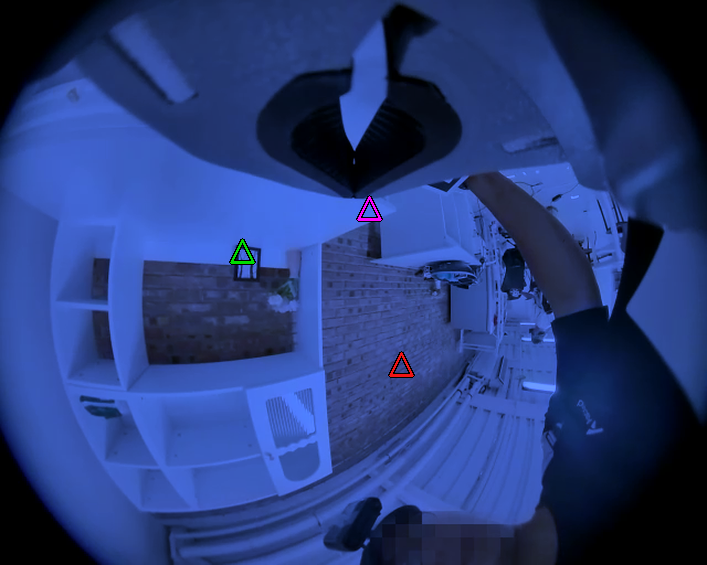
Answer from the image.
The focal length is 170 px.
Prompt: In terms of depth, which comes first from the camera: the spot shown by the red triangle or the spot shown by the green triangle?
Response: The spot shown by the green triangle.

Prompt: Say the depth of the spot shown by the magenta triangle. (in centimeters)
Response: About 40.8 cm.

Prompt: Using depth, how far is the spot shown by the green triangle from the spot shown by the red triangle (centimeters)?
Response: About 164.6 cm.

